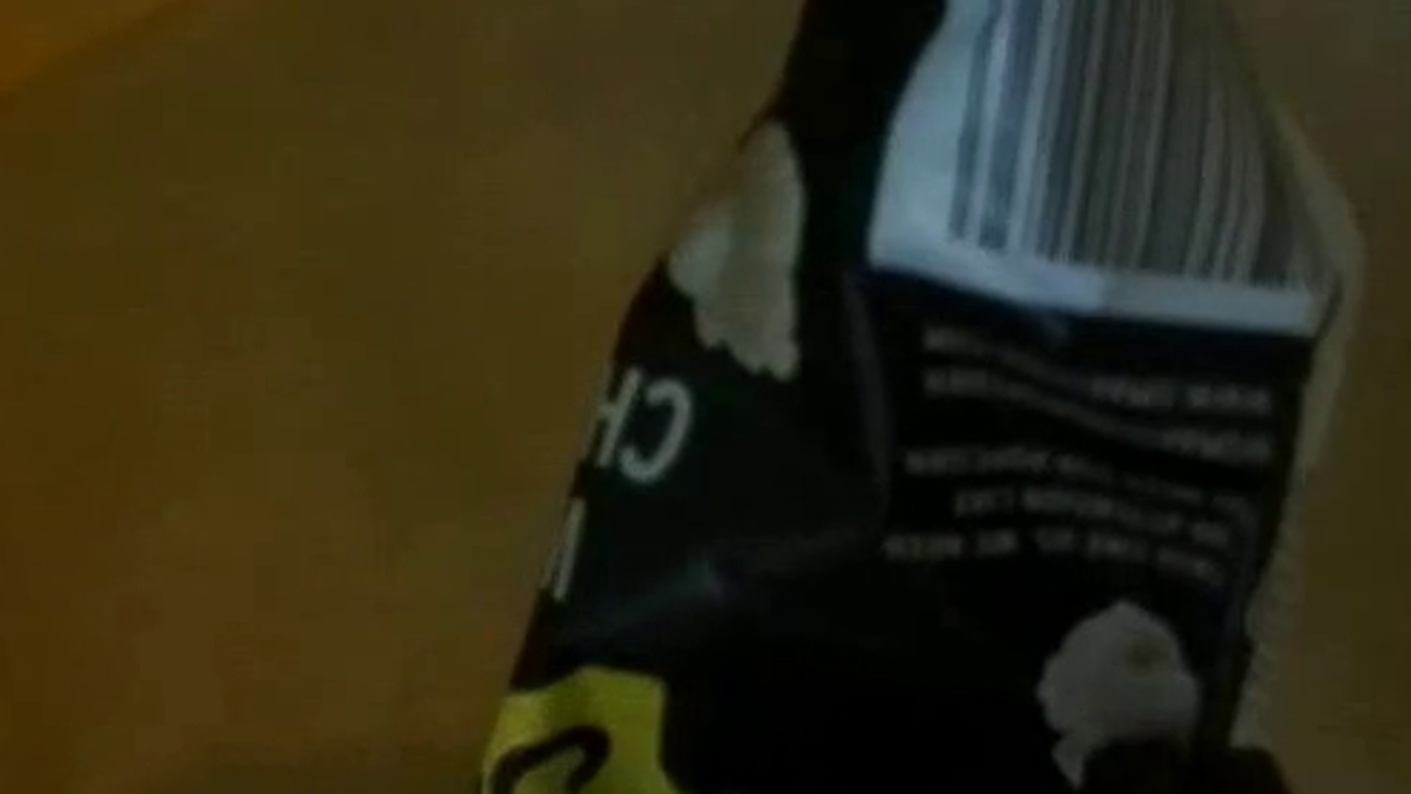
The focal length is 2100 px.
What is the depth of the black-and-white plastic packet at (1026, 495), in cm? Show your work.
Physical size: about 4.9 cm
Opposite edges: (612, 364), (1268, 572)
Size in the image = sqrt((1268 - 612)^2 + (572 - 364)^2) = 688 px
Depth = focal length * physical size / size in the image = 2100 * 4.9 / 688 = 15.0 cm
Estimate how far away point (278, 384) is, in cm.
47.9
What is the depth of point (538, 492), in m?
0.44
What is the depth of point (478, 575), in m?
0.45
